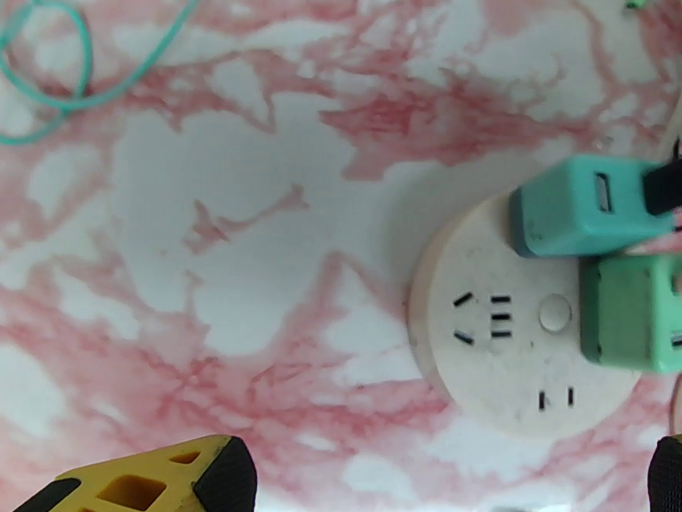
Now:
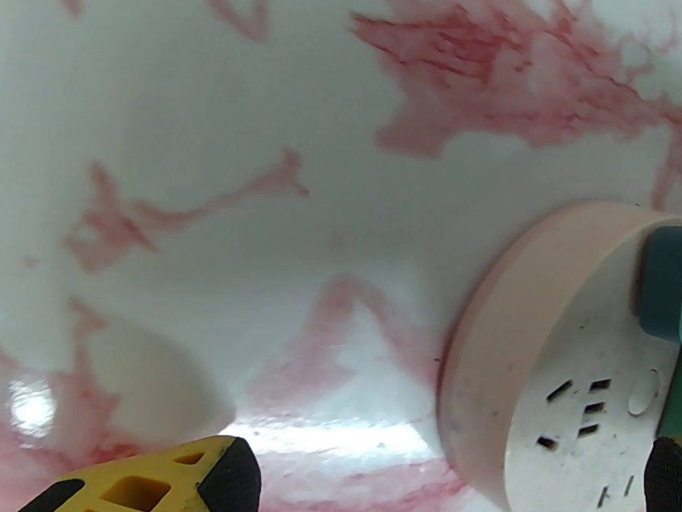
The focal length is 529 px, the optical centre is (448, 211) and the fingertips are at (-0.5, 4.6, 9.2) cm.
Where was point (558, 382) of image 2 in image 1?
[459, 293]
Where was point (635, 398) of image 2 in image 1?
[546, 317]
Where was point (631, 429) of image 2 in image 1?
[550, 341]
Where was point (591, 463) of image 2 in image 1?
[515, 363]
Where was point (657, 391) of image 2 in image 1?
[571, 315]
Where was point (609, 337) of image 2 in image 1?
[497, 264]
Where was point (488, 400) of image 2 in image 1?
[421, 314]
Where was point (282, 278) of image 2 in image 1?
[299, 254]
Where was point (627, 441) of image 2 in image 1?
[548, 351]
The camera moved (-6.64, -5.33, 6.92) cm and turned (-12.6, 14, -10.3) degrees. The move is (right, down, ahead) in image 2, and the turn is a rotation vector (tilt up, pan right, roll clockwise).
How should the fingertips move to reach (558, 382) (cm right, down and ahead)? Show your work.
Match in image 1: (459, 293)
Lens distortion: small
With the camera's turn undone = (459, 293) rotated by (12.6, -14, 10.3) degrees = (324, 165)
Parallax in x = 324 - 558 = -234 px
Pixels from centre = 324 - 448 = -124 px
Depth = (focal length * move right - pixels from centre * move ahead) / parallax = (529 * (-6.64) - (-124) * 6.92) / (-234) = (-3512.56 - (-858.08)) / (-234) = -2654.48 / (-234) = 11.3 cm
Right of the camera ≈ 2.5 cm
Down from the camera ≈ 3.9 cm
Offset = (right, down, depth) - fingertips = (2.5, 3.9, 11.3) - (-0.5, 4.6, 9.2) = (3.0, -0.7, 2.1) cm
Is that point where the fingertips would close? no
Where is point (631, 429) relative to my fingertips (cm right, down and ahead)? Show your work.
Match in image 1: (550, 341)
Lens distortion: too large to triangulate
Depth by eye ≈ 13.0 cm
Right of the camera ≈ 5.1 cm
Down from the camera ≈ 6.0 cm
Offset = (right, down, depth) - fingertips = (5.1, 6.0, 13.0) - (-0.5, 4.6, 9.2) = (5.6, 1.4, 3.8) cm
Is that point where the fingertips would close? no
